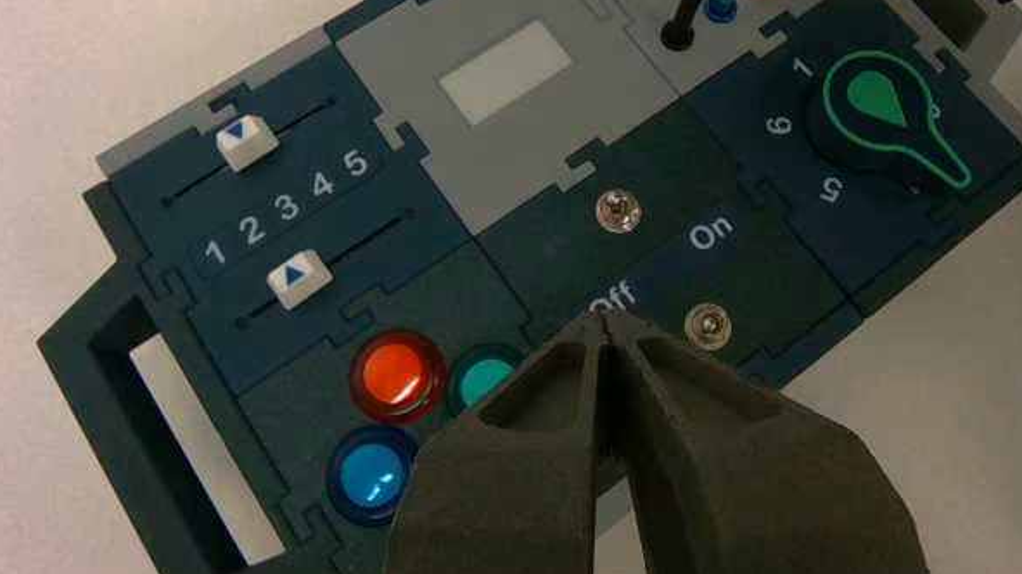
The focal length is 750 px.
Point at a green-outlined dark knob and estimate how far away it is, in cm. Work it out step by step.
Position in the image: (875, 116)
Edges: (884, 170), (908, 62)
Span in pixels = sqrt((908 - 884)^2 + (170 - 62)^2) = 111 px
Physical span ≈ 4.3 cm
Distance from the camera = focal length * physical span / span in pixels = 750 * 4.3 / 111 = 29.1 cm
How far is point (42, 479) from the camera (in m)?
0.328
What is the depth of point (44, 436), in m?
0.334
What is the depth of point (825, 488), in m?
0.073
